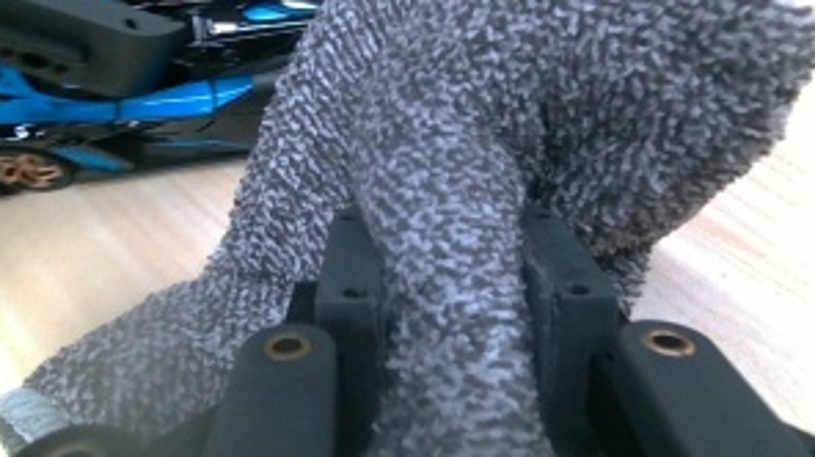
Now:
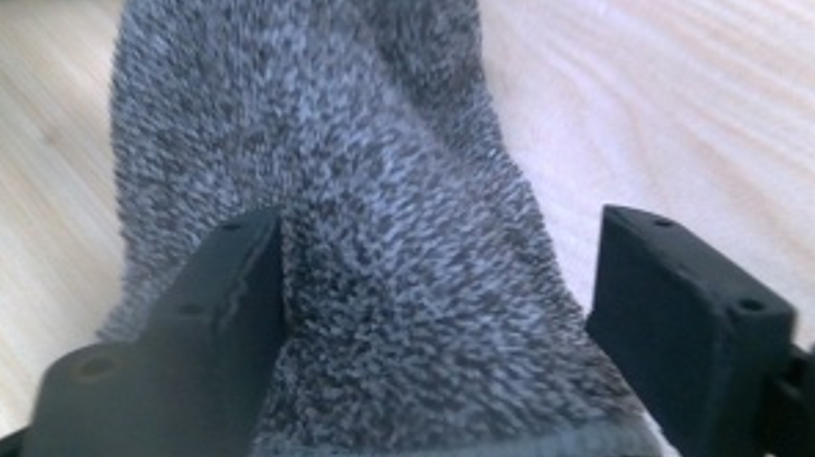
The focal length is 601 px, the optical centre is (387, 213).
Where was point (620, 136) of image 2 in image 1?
out of view
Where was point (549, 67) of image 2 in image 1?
hidden
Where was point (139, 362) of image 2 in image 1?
on the gripper
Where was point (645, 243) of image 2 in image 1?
on the gripper
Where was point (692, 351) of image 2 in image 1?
on the gripper
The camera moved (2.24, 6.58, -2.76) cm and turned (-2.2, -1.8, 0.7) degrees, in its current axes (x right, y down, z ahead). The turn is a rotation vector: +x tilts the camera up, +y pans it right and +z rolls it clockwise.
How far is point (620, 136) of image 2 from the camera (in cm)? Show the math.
Same point in image 1: out of view, so can't triangulate
Estimated depth ≈ 15.0 cm
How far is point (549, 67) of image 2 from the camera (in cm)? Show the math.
Same point in image 1: hidden, so can't triangulate
Estimated depth ≈ 16.1 cm
